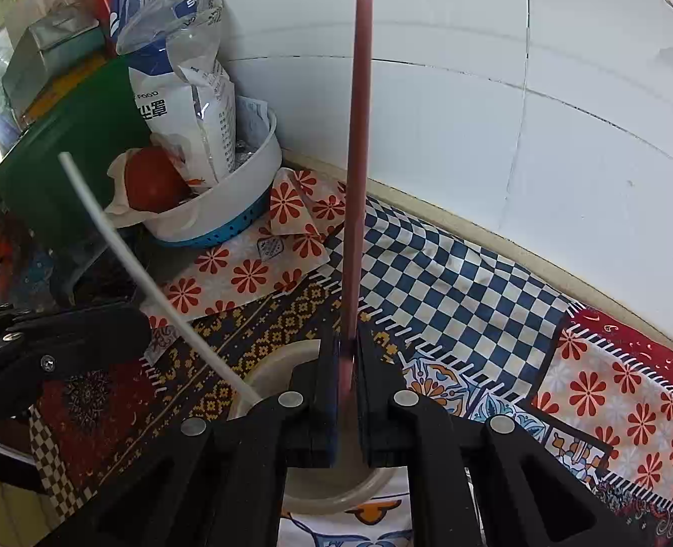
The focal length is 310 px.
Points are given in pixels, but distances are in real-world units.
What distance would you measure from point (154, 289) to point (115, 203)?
103 mm

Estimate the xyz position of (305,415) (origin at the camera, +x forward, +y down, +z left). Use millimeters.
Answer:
(76, 38, 8)

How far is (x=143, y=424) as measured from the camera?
9.67 inches

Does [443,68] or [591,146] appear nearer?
[591,146]

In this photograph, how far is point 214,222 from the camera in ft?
0.912

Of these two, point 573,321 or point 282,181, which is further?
point 282,181

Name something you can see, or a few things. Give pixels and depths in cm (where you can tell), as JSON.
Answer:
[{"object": "red chopstick", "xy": [360, 171]}, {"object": "wall", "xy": [500, 106], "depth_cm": 15.1}]

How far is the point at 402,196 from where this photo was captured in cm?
27.8

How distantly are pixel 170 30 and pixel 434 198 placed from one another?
0.841 feet

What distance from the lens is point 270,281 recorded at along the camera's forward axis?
309mm

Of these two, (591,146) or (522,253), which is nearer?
(591,146)

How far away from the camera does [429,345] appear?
0.241 metres

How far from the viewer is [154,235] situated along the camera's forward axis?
283 millimetres

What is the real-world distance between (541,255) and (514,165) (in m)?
0.081

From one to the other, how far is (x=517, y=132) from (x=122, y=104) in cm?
43.3

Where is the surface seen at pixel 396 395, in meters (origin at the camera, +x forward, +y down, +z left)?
(0.080, 0.034, -0.016)

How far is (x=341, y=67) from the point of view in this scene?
21.2cm

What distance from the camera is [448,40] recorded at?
138 mm
